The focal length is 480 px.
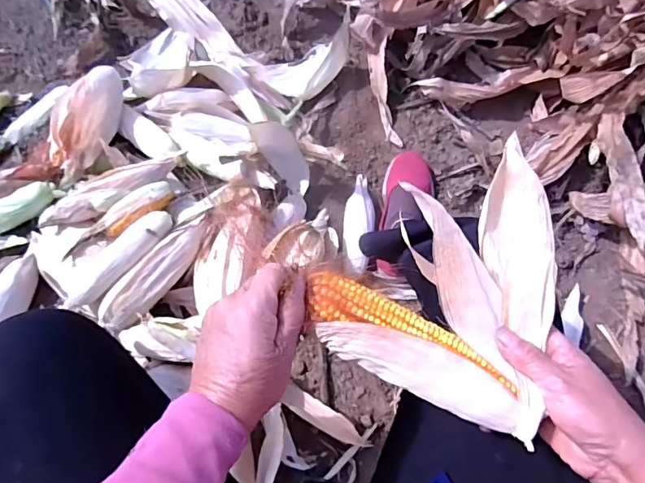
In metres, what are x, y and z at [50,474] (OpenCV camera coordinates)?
(-0.204, 0.175, 0.364)

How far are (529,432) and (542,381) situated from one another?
0.124 ft

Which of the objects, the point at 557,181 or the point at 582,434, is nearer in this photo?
the point at 582,434

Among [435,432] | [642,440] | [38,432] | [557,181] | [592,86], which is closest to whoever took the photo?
[642,440]

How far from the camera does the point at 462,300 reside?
0.373 meters

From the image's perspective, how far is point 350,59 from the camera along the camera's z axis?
1035 millimetres

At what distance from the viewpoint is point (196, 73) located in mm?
1034

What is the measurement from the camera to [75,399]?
0.411m

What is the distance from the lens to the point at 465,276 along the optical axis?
364 mm

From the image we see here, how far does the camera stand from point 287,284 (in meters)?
0.341

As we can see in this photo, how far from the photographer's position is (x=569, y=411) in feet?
1.102

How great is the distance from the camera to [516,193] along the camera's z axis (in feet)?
1.238

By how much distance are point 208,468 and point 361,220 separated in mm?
655

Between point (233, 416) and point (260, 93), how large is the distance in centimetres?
79.9

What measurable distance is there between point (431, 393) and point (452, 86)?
752mm

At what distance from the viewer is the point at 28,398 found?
368mm

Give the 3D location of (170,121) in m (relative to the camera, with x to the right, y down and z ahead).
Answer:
(-0.302, -0.239, 0.948)

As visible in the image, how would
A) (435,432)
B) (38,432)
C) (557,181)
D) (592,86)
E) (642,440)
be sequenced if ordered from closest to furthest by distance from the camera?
(642,440)
(38,432)
(435,432)
(592,86)
(557,181)

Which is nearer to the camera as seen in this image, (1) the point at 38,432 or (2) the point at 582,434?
(2) the point at 582,434

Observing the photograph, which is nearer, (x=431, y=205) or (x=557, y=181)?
(x=431, y=205)

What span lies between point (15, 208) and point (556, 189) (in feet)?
3.302

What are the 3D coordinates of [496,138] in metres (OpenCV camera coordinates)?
(0.360, -0.213, 0.975)

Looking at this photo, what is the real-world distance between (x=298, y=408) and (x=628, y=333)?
0.593 m
